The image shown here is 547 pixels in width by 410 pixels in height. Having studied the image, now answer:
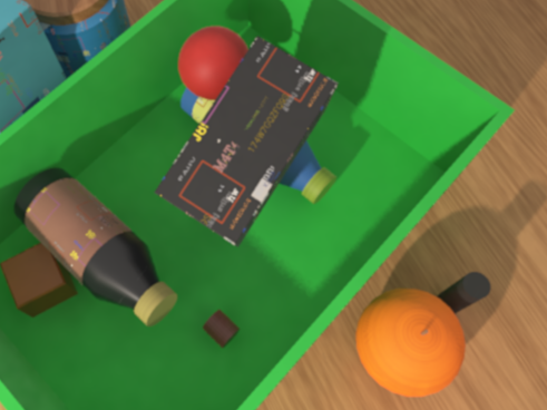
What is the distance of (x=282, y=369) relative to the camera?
0.369 m

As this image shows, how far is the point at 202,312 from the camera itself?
1.622ft

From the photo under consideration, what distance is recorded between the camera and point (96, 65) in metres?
0.438

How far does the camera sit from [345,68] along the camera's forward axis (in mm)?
535

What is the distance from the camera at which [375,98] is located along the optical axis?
538mm

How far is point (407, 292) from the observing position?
17.87 inches

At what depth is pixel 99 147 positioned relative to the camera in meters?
0.527

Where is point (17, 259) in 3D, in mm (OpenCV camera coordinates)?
(-204, 43, 459)

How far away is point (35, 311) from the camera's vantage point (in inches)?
18.62
